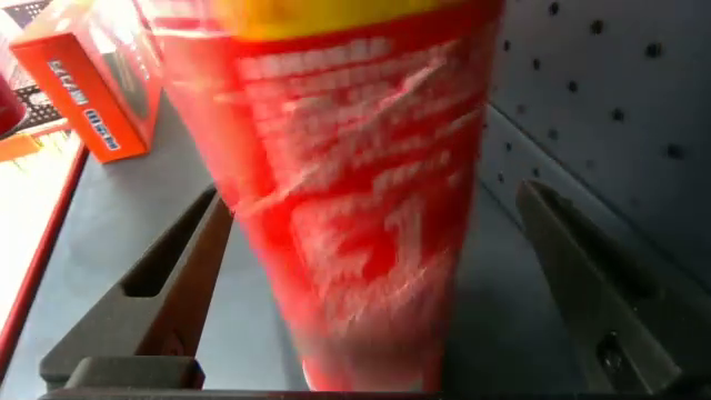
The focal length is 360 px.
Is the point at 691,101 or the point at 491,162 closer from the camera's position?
the point at 691,101

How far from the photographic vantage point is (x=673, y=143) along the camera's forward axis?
12.5cm

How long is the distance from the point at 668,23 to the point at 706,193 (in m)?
0.057

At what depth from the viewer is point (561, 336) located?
0.186m

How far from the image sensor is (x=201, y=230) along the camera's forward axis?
0.094 metres

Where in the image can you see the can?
(356, 211)

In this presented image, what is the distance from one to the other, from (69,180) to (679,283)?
0.395 meters

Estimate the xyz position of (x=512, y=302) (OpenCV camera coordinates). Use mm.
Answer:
(90, 57, 204)

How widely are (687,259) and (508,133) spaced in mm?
110

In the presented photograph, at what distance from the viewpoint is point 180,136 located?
33.3cm

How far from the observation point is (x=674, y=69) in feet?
0.391

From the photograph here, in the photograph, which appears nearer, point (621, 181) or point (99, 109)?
point (621, 181)

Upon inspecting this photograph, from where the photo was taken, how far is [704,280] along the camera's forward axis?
0.126m

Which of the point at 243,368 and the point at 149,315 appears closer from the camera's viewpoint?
the point at 149,315

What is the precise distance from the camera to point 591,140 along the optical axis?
0.522ft

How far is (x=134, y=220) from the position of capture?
26.8cm

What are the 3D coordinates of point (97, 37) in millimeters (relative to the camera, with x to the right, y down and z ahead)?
(-189, -122, 266)

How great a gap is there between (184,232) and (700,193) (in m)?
0.164
